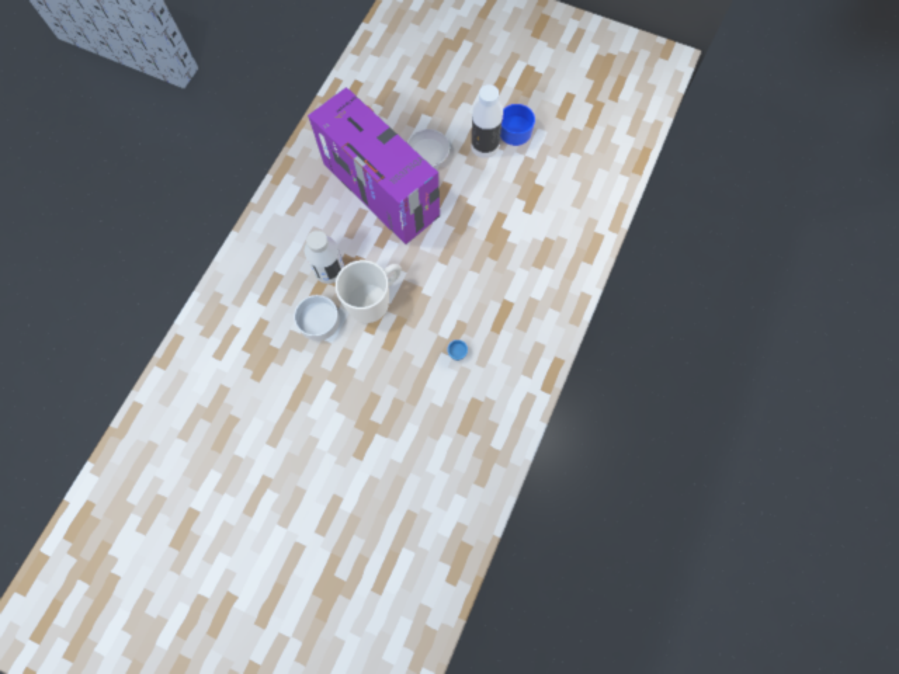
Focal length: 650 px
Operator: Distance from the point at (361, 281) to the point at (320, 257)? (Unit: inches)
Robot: 3
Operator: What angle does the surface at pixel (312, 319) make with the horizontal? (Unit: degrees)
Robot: 0
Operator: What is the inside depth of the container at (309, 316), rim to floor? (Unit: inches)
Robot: 1
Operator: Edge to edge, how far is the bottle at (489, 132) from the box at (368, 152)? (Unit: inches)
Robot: 5
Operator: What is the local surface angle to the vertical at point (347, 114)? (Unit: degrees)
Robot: 90
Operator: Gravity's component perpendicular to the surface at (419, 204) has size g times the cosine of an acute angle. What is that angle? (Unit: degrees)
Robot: 90
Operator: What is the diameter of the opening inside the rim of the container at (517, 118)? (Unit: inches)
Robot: 2
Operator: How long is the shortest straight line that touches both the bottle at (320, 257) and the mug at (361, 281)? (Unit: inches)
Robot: 1
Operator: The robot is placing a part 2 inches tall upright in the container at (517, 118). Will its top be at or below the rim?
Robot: Nope
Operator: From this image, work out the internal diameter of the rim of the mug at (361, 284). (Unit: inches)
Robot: 3
